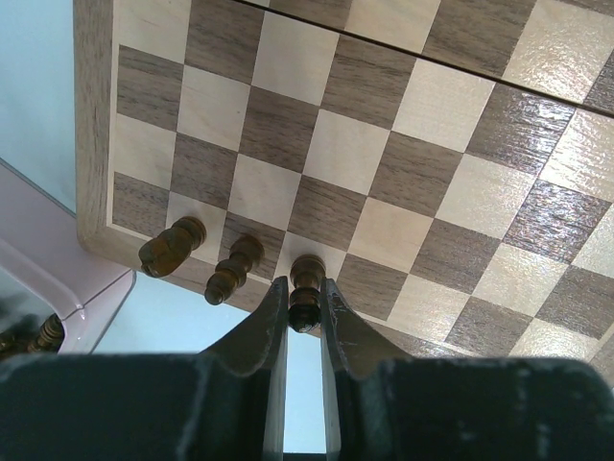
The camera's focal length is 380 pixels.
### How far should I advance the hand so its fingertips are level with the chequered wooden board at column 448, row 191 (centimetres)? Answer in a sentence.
The approach-axis offset between the TCP and the chequered wooden board at column 448, row 191 is 3.1 centimetres.

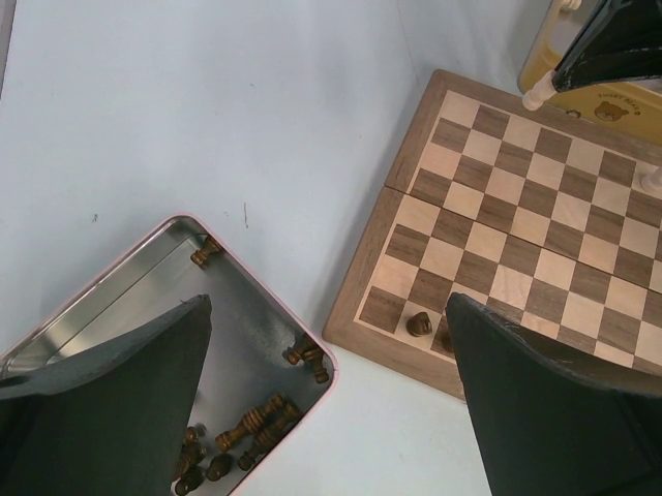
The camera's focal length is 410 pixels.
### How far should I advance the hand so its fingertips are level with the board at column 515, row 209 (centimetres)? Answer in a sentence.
The approach-axis offset between the TCP and the board at column 515, row 209 is 16.9 centimetres.

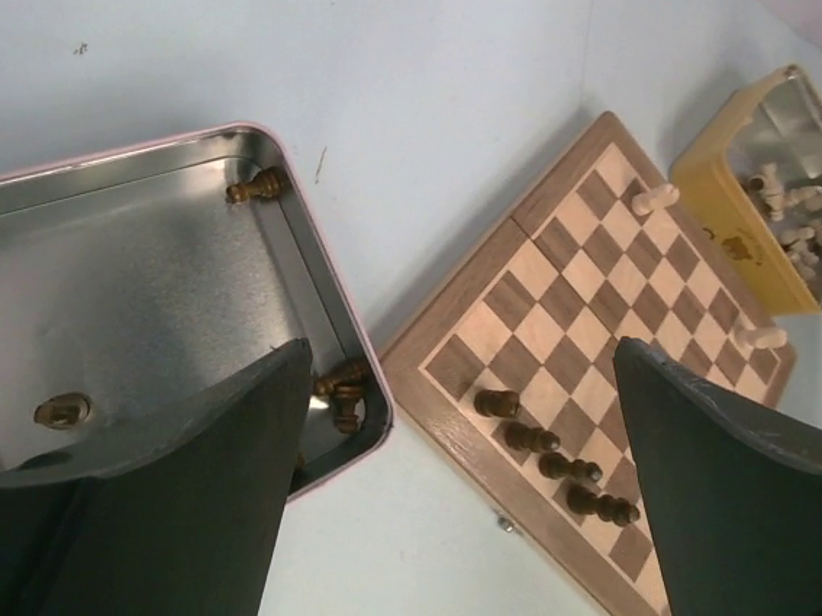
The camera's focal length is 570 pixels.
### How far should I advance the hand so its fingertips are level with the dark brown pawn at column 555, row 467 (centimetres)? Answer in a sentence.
The approach-axis offset between the TCP and the dark brown pawn at column 555, row 467 is 4.9 centimetres.

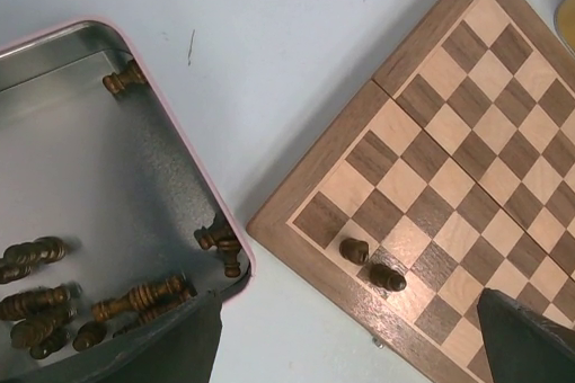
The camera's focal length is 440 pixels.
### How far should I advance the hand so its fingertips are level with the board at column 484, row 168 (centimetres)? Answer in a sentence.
The approach-axis offset between the TCP and the board at column 484, row 168 is 18.2 centimetres.

